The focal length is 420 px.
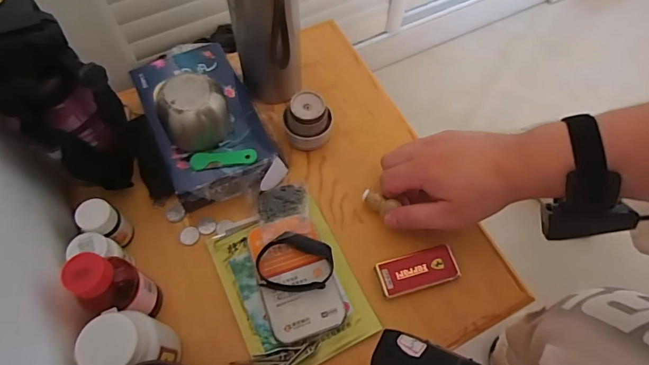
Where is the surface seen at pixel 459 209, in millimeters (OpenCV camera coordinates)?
(117, 24, 367)

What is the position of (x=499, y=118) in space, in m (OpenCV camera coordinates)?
(0.502, -0.182, 1.214)

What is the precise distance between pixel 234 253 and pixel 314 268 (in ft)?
0.266

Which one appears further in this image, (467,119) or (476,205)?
(467,119)

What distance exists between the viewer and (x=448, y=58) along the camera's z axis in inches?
47.89

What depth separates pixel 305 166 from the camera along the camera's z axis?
0.454 meters

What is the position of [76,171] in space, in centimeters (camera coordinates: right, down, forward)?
(-22.5, -1.0, 38.4)

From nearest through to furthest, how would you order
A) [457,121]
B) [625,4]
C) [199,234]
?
[199,234], [457,121], [625,4]

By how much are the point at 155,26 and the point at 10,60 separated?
19.03 inches

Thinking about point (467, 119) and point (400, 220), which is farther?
point (467, 119)

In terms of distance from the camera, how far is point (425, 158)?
0.383 meters

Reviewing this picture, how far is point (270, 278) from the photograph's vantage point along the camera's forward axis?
1.241 feet

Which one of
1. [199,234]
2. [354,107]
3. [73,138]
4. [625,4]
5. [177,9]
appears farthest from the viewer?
[625,4]

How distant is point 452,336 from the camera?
0.381 m

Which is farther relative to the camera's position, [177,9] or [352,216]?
[177,9]

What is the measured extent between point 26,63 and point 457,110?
3.560ft

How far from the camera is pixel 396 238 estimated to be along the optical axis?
42.2cm

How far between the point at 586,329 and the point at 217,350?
1.120 feet

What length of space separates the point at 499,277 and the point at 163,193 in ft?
1.135

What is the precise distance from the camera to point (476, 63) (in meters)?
1.228

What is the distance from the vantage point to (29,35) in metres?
0.309

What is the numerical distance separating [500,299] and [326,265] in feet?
0.551

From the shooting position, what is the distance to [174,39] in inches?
30.68
